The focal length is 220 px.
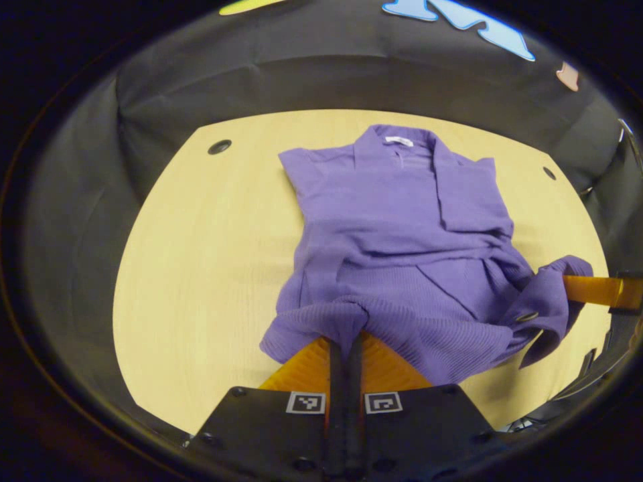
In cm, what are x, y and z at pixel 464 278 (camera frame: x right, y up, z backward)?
(17.4, -5.2, -21.6)

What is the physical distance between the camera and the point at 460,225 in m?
0.23

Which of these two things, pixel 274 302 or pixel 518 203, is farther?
pixel 518 203

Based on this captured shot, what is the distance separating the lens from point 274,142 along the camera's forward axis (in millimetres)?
421

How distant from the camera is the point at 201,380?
7.56 inches

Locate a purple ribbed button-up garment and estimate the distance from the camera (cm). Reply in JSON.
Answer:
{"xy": [399, 221], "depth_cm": 24.3}

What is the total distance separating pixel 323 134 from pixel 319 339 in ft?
1.47

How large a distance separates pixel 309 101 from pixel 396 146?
313mm

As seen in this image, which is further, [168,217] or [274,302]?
[168,217]

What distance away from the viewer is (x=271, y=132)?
44.6 cm

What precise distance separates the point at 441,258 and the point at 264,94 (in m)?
0.61

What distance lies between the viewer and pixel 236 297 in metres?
0.25

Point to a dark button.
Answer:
[526, 316]

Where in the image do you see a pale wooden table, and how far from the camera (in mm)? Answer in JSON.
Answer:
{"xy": [198, 268], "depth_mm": 276}

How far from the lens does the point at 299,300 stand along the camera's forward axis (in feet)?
0.71

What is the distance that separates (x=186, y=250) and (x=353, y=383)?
12.66 inches

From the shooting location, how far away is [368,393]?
2.55 inches

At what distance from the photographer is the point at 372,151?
0.33 m

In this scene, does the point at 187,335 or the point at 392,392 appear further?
the point at 187,335

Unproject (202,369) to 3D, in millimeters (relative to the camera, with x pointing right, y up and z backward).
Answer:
(-164, -187, -200)
